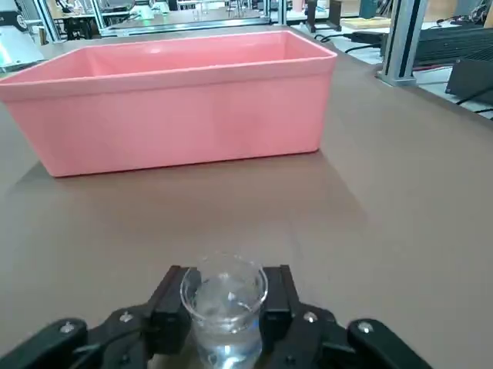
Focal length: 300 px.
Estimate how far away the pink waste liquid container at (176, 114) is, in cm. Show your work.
Actual size ≈ 30.0 cm
Edge pixels: (13, 116), (329, 88)
Size in pixels = √((329 - 13)² + (116 - 88)²) = 317 px
Distance = focal length · actual size / size in pixels = 300 · 30.0 / 317 = 28.4 cm
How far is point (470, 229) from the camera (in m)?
0.220
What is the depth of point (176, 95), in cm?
27.7
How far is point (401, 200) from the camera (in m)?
0.254
